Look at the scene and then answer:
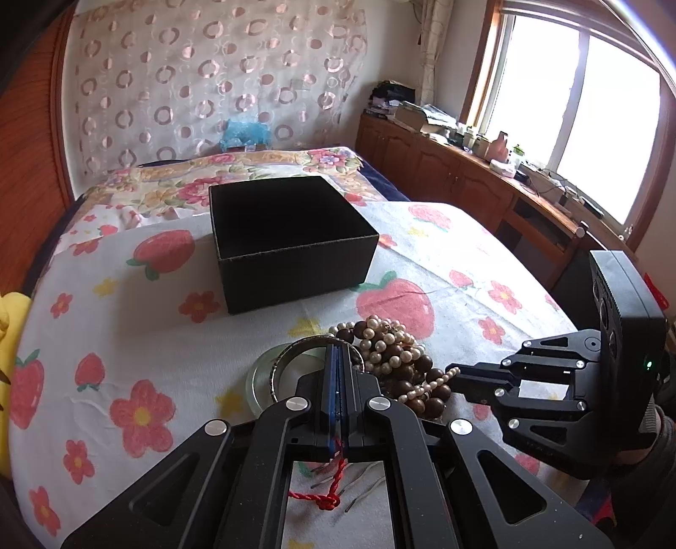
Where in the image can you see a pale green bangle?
[258, 381]

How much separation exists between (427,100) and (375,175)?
1.140 m

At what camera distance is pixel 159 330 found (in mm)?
167

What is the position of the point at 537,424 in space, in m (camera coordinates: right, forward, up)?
(0.117, 0.099, -0.085)

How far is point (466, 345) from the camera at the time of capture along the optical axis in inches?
8.34

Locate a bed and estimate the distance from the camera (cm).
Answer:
(254,169), 110.5 cm

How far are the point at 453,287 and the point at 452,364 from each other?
0.116 metres

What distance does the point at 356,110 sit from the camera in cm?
192.6

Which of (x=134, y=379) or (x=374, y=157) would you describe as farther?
(x=374, y=157)

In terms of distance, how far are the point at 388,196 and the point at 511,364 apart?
104.4 centimetres

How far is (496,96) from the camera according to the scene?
1357 millimetres

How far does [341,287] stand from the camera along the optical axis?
23.2 cm

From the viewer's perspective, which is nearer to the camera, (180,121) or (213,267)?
(213,267)

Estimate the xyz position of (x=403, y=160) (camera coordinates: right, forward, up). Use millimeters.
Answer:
(467, 1689, 817)

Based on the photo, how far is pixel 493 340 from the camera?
222 millimetres

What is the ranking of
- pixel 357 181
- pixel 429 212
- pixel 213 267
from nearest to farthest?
pixel 213 267
pixel 429 212
pixel 357 181

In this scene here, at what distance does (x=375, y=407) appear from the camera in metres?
0.074

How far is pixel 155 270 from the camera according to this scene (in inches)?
8.32

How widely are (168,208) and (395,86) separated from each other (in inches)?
75.29
